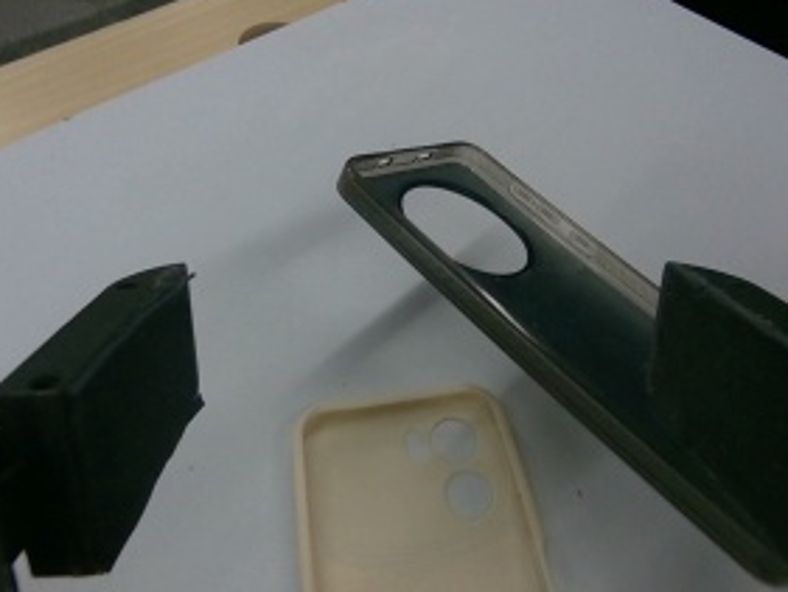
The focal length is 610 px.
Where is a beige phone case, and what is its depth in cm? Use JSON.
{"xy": [413, 500], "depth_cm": 22.4}
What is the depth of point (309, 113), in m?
0.345
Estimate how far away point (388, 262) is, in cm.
28.9
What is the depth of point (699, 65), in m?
0.397
